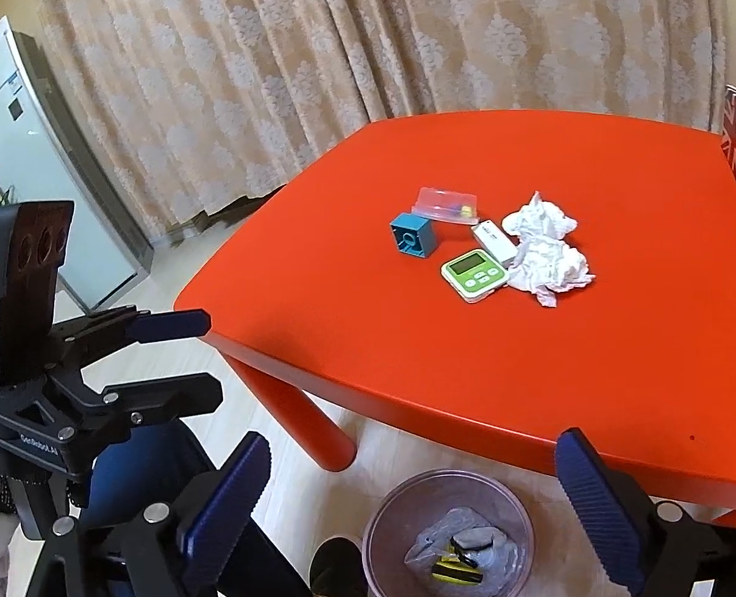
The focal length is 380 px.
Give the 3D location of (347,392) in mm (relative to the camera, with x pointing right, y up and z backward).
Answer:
(-15, -65, -258)

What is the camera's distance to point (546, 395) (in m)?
0.192

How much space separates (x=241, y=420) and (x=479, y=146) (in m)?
0.823

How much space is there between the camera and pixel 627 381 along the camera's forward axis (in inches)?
6.90

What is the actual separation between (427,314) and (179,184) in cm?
180.1

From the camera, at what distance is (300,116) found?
123.9 centimetres

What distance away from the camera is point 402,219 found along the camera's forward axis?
31.8 centimetres

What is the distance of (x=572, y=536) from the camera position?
0.448m

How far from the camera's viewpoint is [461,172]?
417 millimetres

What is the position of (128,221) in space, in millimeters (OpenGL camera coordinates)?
(-1412, 478, -1843)

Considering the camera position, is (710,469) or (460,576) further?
(460,576)

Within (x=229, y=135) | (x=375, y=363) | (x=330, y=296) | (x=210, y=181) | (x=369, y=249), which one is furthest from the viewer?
(x=210, y=181)

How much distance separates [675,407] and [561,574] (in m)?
0.474

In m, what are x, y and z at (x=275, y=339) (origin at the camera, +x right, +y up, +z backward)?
(-0.078, -0.033, -0.310)

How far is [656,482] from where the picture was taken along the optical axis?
140mm

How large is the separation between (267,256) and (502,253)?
26.0 centimetres

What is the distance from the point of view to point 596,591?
36.5cm

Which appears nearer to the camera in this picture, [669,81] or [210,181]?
[669,81]

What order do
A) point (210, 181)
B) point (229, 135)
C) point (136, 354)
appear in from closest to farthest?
point (136, 354)
point (229, 135)
point (210, 181)

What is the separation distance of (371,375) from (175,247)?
84.55 inches

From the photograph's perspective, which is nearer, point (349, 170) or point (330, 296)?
point (330, 296)

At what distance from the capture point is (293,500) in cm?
68.4

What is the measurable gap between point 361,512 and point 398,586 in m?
0.235
